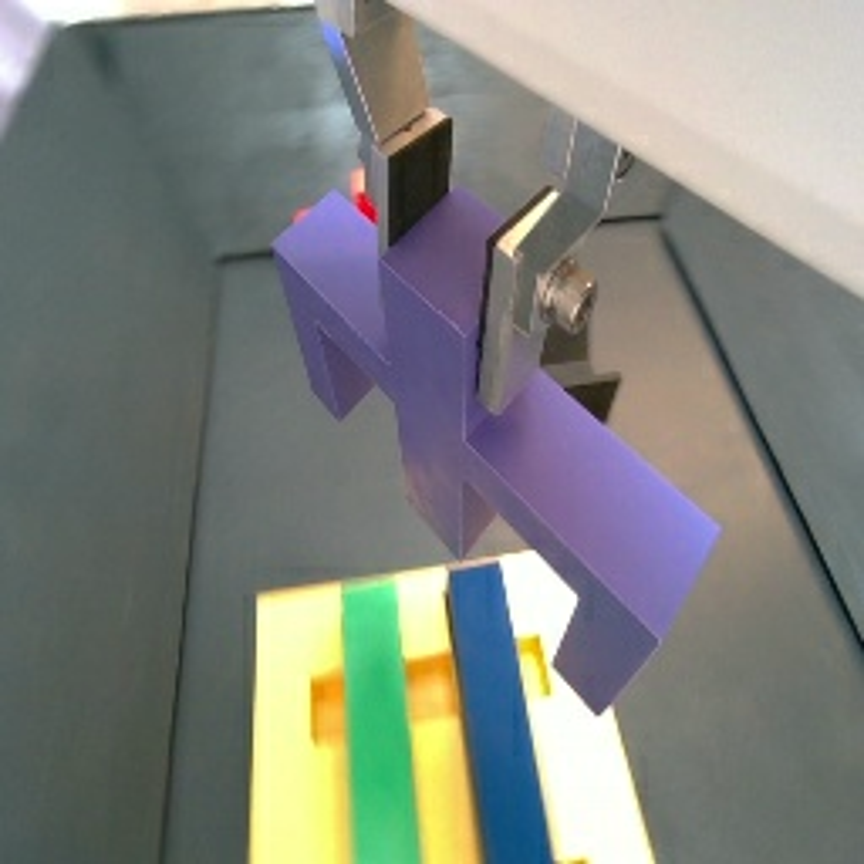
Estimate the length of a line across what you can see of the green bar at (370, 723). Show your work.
Real size ~ 3.4 cm
Opposite edges: (350, 725), (407, 721)
Size in pixels = sqrt((407 - 350)**2 + (725 - 721)**2) = 57 px
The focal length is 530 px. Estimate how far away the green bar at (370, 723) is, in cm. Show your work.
Distance from the camera = focal length * real size / size in pixels = 530 * 3.4 / 57 = 31.6 cm
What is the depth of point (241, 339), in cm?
56.5
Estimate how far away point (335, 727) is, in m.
0.35
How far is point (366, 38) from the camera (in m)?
0.12
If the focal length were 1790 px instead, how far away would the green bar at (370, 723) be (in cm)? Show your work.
Distance from the camera = focal length * real size / size in pixels = 1790 * 3.4 / 57 = 106.8 cm
